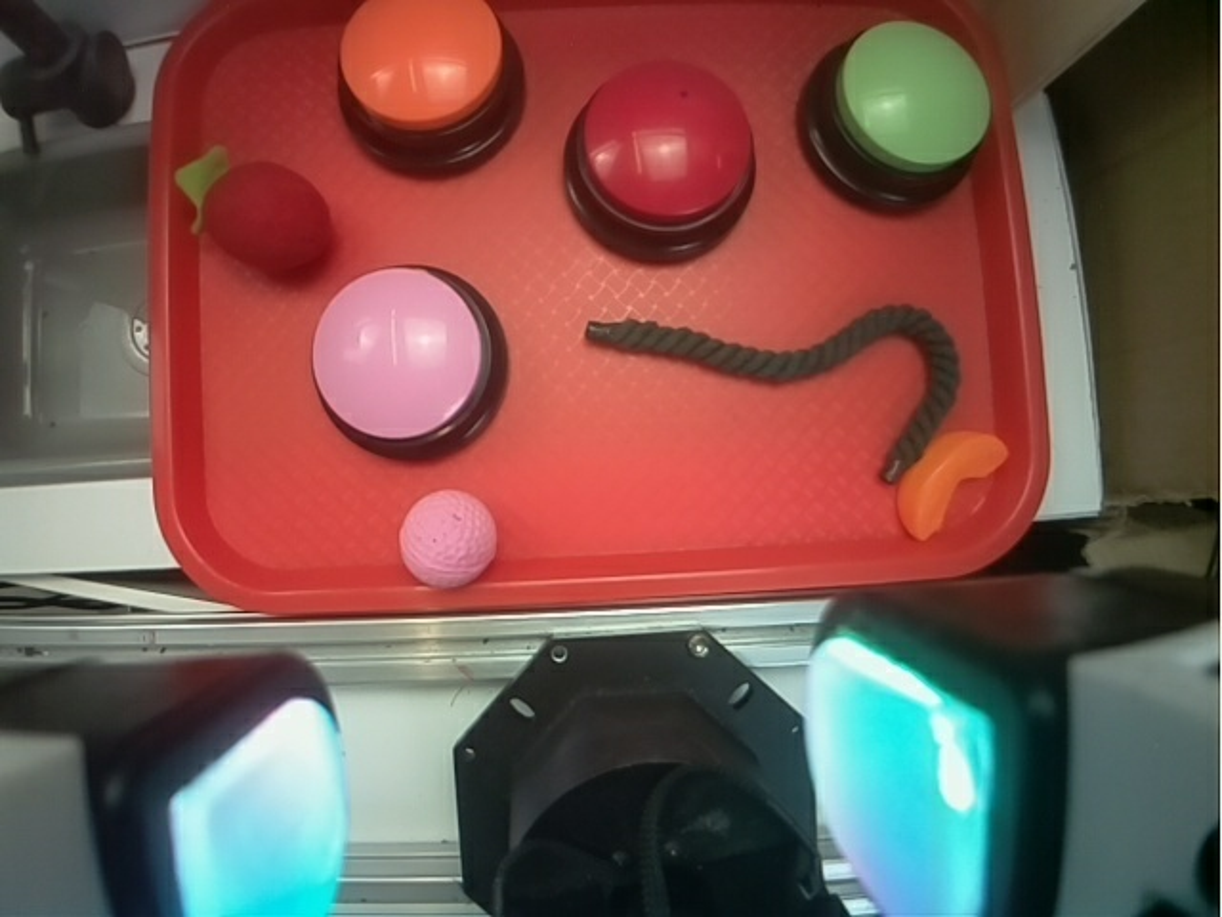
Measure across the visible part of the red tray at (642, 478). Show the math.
Actual span ≈ 41.0 cm
Edge pixels: (153, 309), (1033, 298)
Span in the image = √((1033 - 153)² + (309 - 298)²) = 880 px
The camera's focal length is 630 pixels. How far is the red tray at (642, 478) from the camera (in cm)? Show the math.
Distance from the camera = focal length · actual span / span in the image = 630 · 41.0 / 880 = 29.4 cm
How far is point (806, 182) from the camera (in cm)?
29.6
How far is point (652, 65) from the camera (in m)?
0.264
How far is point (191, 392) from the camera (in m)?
0.288
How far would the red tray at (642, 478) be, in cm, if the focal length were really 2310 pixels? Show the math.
Distance from the camera = focal length · actual span / span in the image = 2310 · 41.0 / 880 = 107.6 cm
